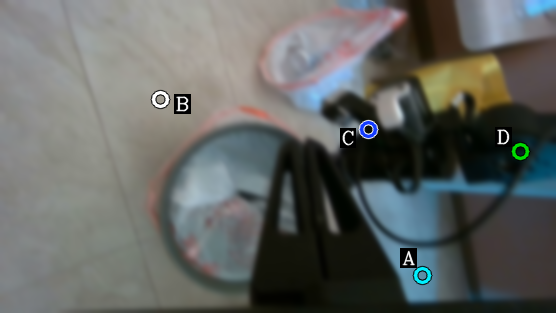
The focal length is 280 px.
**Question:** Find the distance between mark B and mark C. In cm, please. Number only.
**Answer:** 50.9

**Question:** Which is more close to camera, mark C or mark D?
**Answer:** mark D

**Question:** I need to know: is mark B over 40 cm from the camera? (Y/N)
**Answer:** Y

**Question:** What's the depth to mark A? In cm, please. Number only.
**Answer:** 107.9

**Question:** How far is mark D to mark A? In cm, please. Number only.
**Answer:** 100.6

